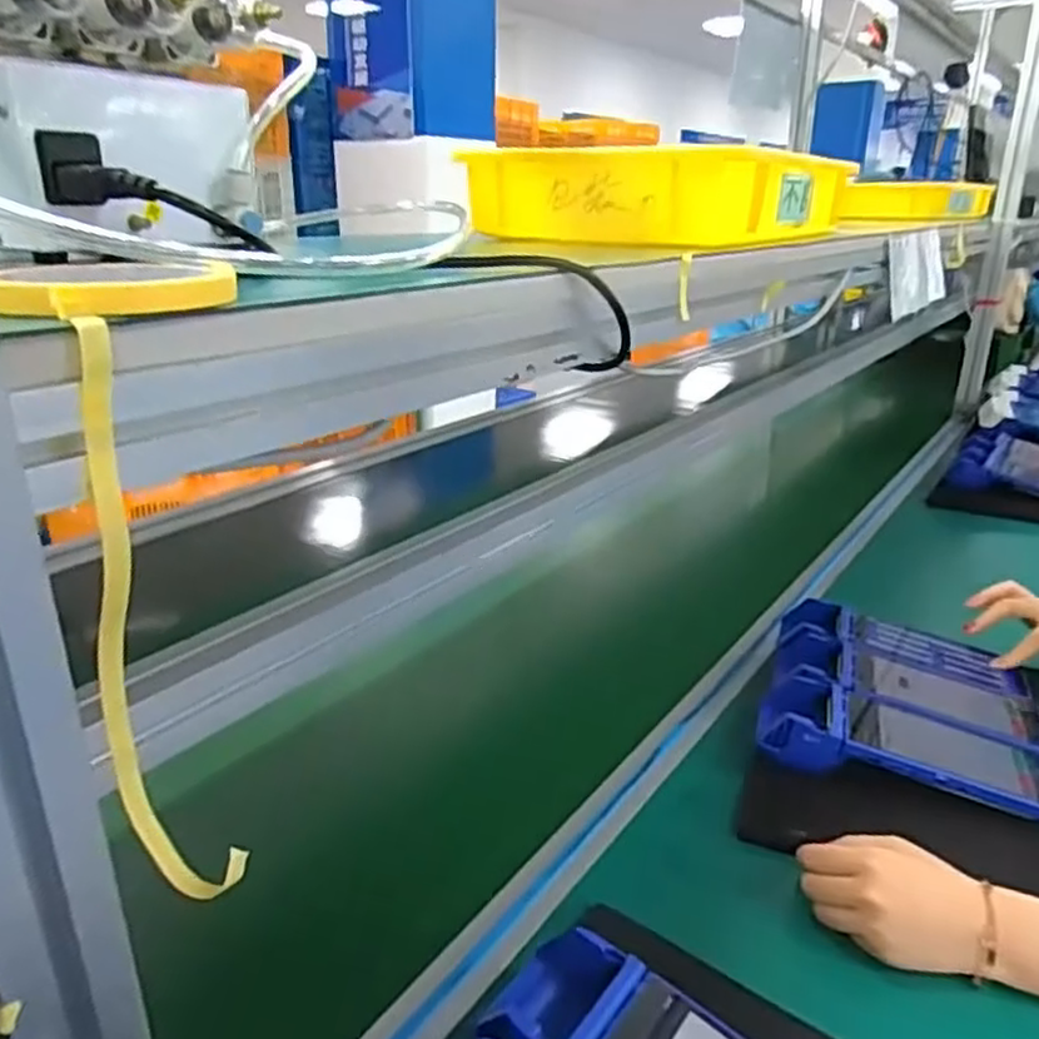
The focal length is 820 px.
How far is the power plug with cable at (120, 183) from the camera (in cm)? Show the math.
Edges: (37, 141), (631, 336)
Actual size ≈ 35.0 cm
Apparent size = sqrt((631 - 37)^2 + (336 - 141)^2) = 625 px
Distance = focal length * actual size / apparent size = 820 * 35.0 / 625 = 45.9 cm
